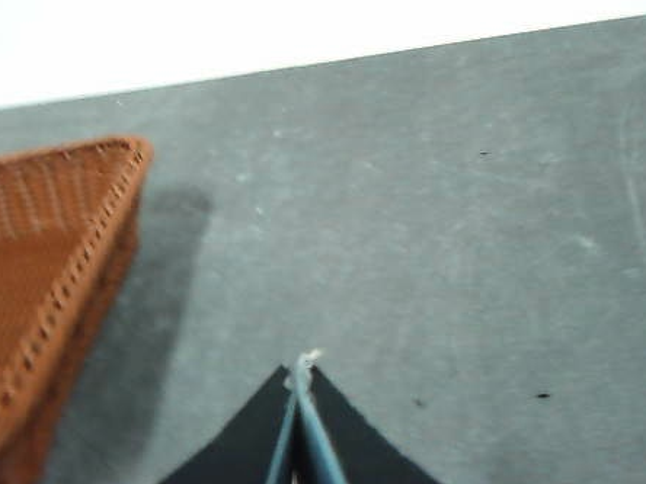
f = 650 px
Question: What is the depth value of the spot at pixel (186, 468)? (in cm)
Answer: 8.6 centimetres.

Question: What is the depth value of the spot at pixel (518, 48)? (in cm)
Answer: 65.4 centimetres.

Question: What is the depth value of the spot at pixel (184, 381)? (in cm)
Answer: 32.6 centimetres.

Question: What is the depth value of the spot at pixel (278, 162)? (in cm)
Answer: 52.9 centimetres.

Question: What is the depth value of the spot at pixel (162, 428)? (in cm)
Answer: 30.3 centimetres.

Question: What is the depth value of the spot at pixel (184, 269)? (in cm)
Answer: 41.3 centimetres.

